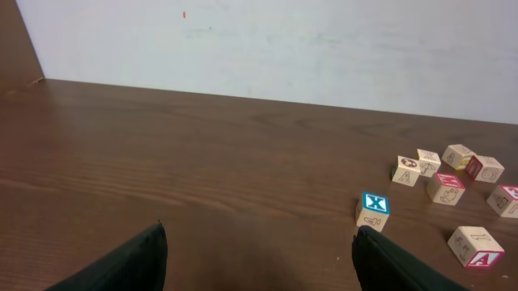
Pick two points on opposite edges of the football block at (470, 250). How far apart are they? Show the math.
Physical size ≈ 4.1 cm
Edge pixels: (459, 260), (489, 234)
Apparent size = √((489 - 459)² + (260 - 234)²) = 40 px
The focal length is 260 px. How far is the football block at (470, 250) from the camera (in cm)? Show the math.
Depth = focal length · physical size / apparent size = 260 · 4.1 / 40 = 26.6 cm
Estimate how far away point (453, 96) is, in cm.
56.6
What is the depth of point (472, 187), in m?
0.391
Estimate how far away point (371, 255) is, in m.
0.082
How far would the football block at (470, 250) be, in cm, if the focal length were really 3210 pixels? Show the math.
Depth = focal length · physical size / apparent size = 3210 · 4.1 / 40 = 329.0 cm
